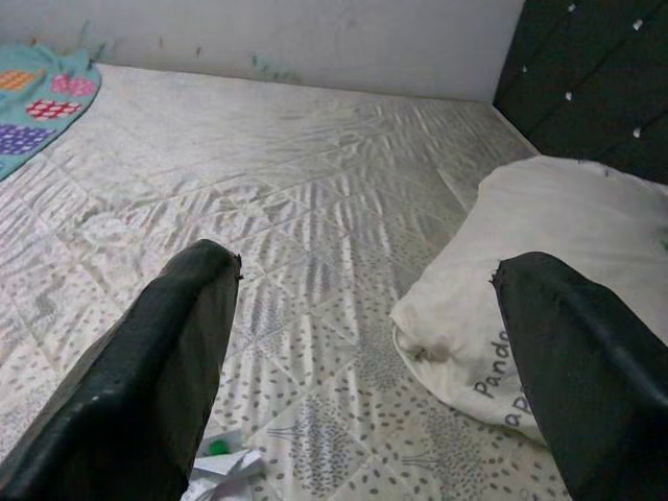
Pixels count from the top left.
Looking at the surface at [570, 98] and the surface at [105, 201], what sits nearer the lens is the surface at [105, 201].
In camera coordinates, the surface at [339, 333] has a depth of 0.583 m.
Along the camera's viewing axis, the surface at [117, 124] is 1.041 m out.
